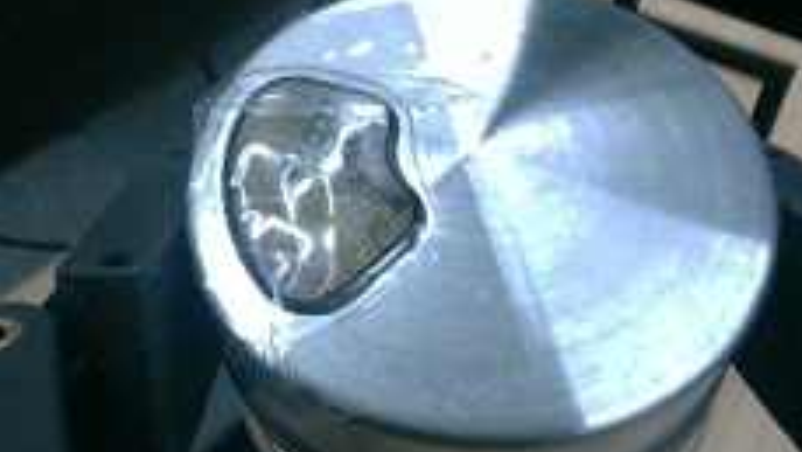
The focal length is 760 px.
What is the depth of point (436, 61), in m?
0.091
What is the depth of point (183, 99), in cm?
163.7
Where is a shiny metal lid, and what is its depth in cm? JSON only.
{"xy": [485, 197], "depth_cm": 7.8}
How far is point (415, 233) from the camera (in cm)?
7.6
